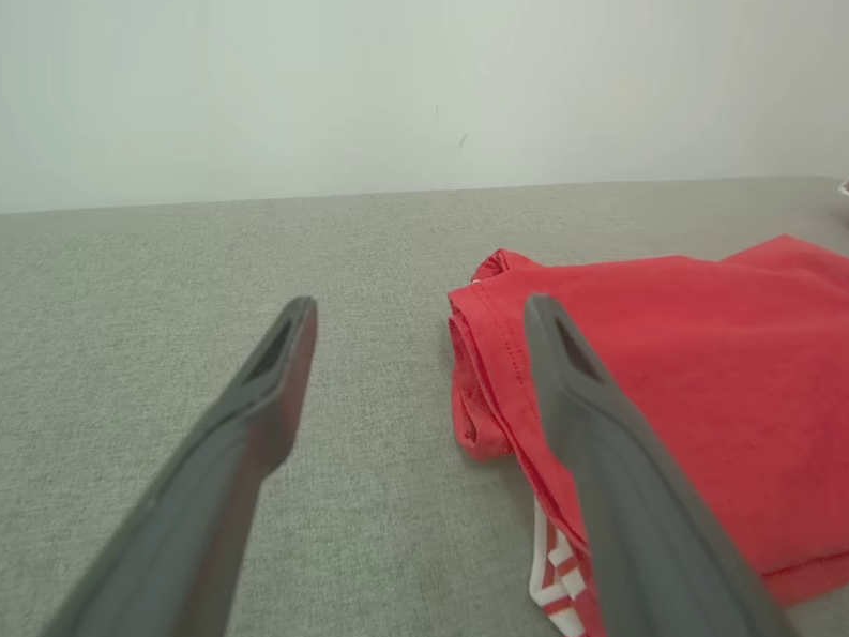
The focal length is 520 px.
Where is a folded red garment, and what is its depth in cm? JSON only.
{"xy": [757, 404], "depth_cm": 21.1}
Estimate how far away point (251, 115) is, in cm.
54.0
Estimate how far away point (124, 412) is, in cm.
22.1
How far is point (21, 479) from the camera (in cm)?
19.4
